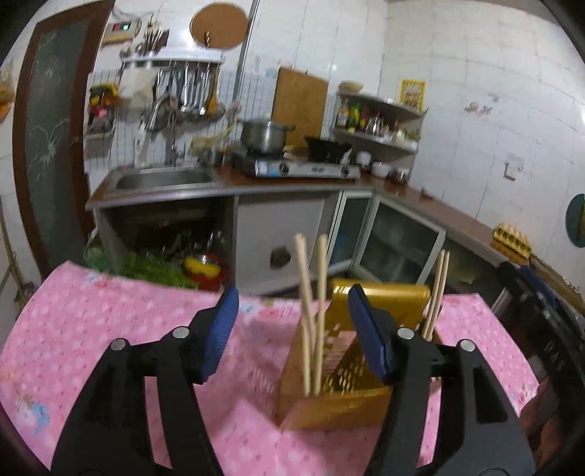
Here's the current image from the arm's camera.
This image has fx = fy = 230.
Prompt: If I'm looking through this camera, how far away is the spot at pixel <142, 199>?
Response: 0.665 m

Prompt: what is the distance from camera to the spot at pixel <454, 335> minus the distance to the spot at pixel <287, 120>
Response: -1.086 m

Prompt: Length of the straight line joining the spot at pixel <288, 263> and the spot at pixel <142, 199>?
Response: 0.888 m

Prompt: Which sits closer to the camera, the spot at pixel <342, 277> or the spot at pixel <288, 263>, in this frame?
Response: the spot at pixel <288, 263>

